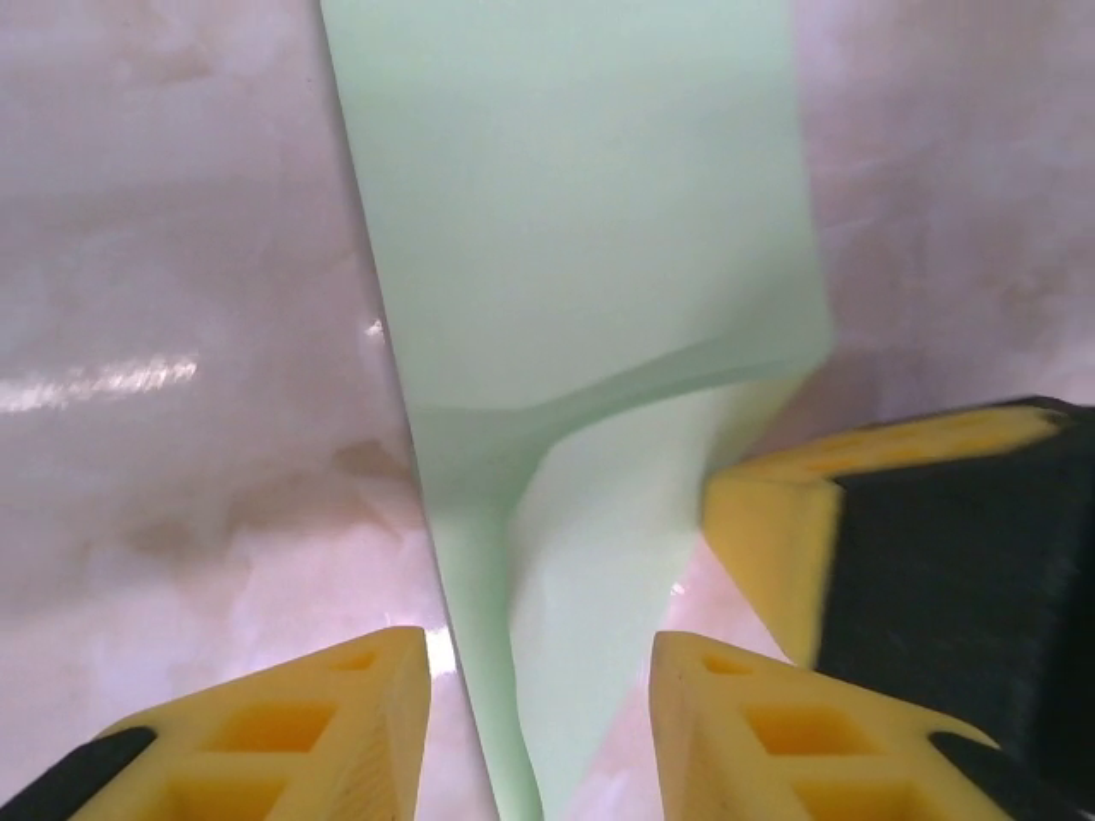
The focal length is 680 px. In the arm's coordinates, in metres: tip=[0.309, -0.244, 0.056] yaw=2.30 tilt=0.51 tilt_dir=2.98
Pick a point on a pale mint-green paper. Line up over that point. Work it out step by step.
Pale mint-green paper: at (579, 166)
Where the gripper would land: (455, 562)
Gap right in the image ≈ 0.024 m
Gap up in the image ≈ 0.076 m
Image right, in the arm's axes = (cos(yaw), sin(yaw)) = (cos(2.30), sin(2.30)) = (-0.666, 0.746)
Image up, in the arm's axes = (-sin(yaw), cos(yaw)) = (-0.746, -0.666)
Move = gap right × image right + gap up × image up = 0.024 × (-0.666, 0.746) + 0.076 × (-0.746, -0.666) = (-0.073, -0.033) m
Goal = tip + move = (0.309, -0.244) + (-0.073, -0.033) = (0.236, -0.277) m
Distance to move = √((-0.073)² + (-0.033)²) = 0.080 m
Lined up before the move (within 0.02 m)? 0.080 ≥ 0.02, so no
